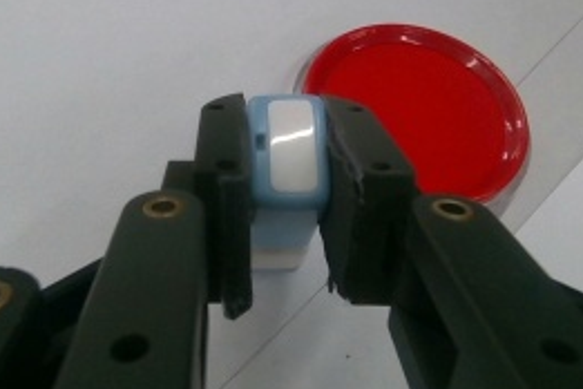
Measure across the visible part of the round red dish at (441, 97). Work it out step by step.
Actual size ~ 7.3 cm
Edges: (346, 34), (516, 175)
Apparent size = sqrt((516 - 346)**2 + (175 - 34)**2) = 221 px
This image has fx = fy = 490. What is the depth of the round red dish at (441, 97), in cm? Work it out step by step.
Depth = focal length * actual size / apparent size = 490 * 7.3 / 221 = 16.2 cm
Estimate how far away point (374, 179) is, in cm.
8.3
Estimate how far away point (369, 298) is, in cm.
9.4
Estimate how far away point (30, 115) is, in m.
0.167
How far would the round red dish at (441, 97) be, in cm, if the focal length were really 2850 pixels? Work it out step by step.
Depth = focal length * actual size / apparent size = 2850 * 7.3 / 221 = 94.1 cm
